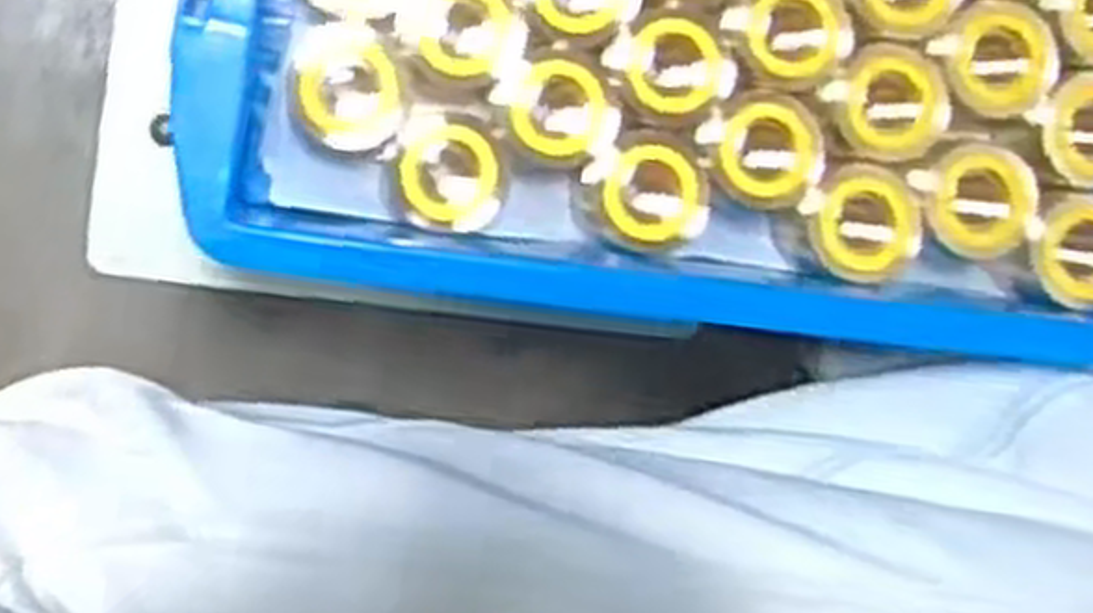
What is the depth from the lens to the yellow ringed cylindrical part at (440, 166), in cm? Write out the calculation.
Edge pixels: (447, 114), (447, 234)
Actual size across the view ≈ 4.1 cm
Size in the image = 234 - 114 = 120 px
Focal length ≈ 1490 px
Distance = focal length · actual size / size in the image = 1490 · 4.1 / 120 = 50.9 cm
